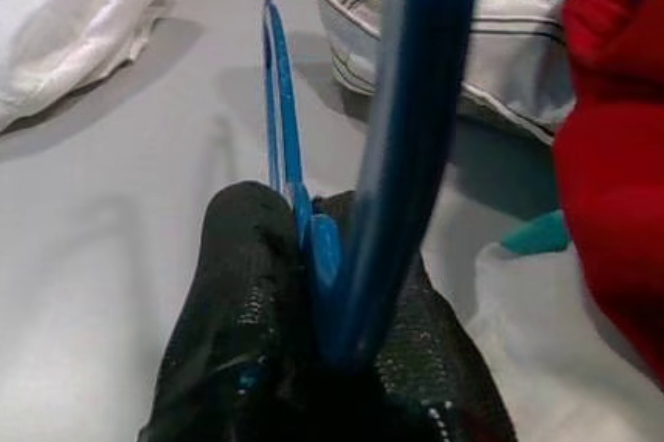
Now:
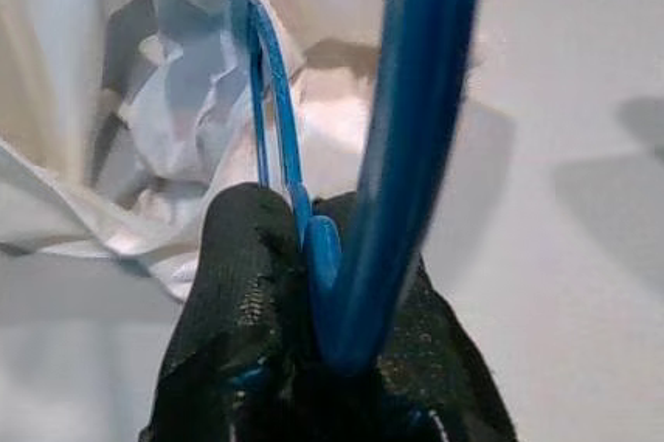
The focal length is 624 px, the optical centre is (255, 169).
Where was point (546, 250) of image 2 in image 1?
[199, 117]
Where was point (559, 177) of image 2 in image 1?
[222, 74]
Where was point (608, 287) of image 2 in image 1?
[234, 139]
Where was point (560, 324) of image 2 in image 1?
[194, 159]
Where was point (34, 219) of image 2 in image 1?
out of view
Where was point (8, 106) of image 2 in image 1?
out of view
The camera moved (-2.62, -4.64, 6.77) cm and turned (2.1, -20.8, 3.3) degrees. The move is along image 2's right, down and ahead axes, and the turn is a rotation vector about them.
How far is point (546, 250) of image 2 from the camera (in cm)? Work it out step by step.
In image 1: (199, 117)
Lens distortion: small
Corrected for the turn = (199, 117) rotated by (-2.1, 20.8, -3.3) degrees = (427, 136)
Disparity in x = 427 - 546 = -119 px
Pixels from centre = 427 - 255 = 172 px
Depth = (focal length * move right - pixels from centre * move ahead) / disparity = (624 * (-2.62) - 172 * 6.77) / (-119) = (-1634.88 - 1164.44) / (-119) = -2799.32 / (-119) = 23.5 cm
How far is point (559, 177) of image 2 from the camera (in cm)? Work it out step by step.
In image 1: (222, 74)
Lens distortion: small
Corrected for the turn = (222, 74) rotated by (-2.1, 20.8, -3.3) degrees = (449, 89)
Disparity in x = 449 - 559 = -110 px
Pixels from centre = 449 - 255 = 194 px
Depth = (focal length * move right - pixels from centre * move ahead) / disparity = (624 * (-2.62) - 194 * 6.77) / (-110) = (-1634.88 - 1313.38) / (-110) = -2948.26 / (-110) = 26.8 cm
